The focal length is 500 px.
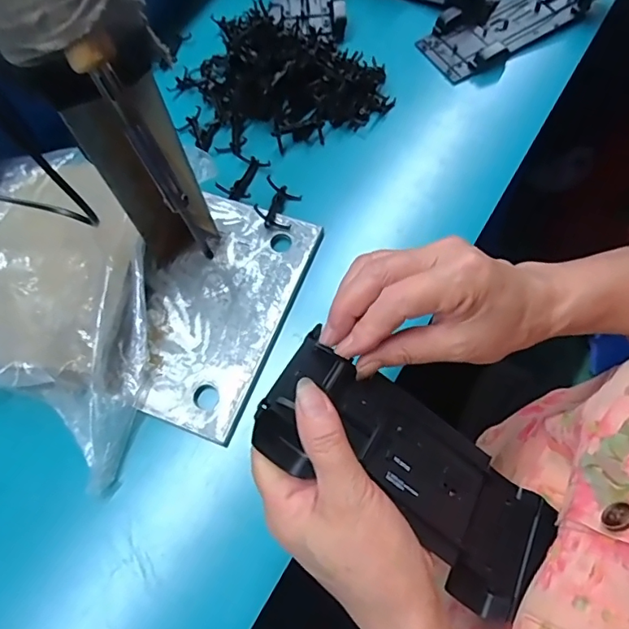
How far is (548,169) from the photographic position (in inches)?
42.18

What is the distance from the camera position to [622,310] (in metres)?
0.297

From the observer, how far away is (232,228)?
43.0cm

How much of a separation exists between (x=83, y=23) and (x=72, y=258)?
0.674 ft

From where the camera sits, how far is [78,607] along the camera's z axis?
0.324m

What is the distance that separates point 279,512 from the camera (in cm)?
24.2

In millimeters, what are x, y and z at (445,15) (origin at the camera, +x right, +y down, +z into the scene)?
(136, -308, 511)

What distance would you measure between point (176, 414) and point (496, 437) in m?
0.251

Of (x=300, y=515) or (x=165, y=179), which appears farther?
(x=165, y=179)

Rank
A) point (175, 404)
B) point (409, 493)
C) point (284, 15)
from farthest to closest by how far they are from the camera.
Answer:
point (284, 15) → point (175, 404) → point (409, 493)

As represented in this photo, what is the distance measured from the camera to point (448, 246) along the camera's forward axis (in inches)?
10.26

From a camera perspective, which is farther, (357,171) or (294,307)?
(357,171)

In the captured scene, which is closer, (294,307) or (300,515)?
(300,515)

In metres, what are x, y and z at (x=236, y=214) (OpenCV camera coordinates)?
(-0.068, -0.087, 0.434)

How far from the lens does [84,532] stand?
344 millimetres

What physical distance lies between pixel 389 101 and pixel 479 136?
92 mm

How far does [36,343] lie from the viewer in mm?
360

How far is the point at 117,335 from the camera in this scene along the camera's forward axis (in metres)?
0.374

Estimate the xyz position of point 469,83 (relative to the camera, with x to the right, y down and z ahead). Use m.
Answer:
(0.157, -0.234, 0.502)

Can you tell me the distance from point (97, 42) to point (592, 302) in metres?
0.295

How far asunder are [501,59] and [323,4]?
0.639ft

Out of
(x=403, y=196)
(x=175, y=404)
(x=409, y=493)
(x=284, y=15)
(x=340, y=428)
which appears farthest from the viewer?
(x=284, y=15)

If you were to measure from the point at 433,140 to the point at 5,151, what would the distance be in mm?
378
